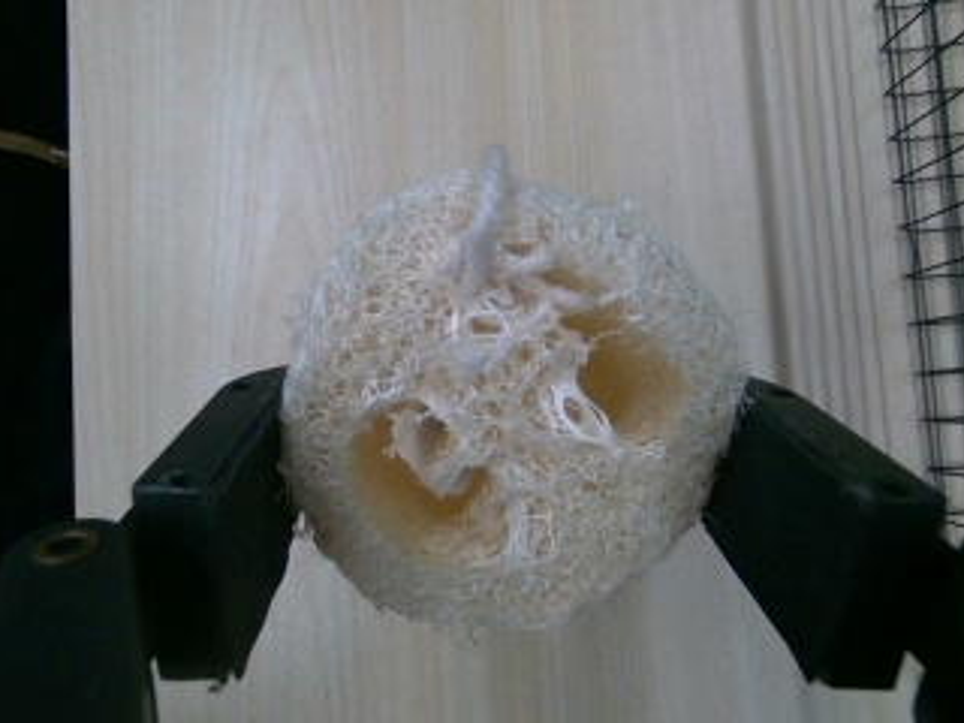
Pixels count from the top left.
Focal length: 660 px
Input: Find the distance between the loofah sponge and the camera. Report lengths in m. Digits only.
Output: 0.078
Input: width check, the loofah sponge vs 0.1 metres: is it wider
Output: No
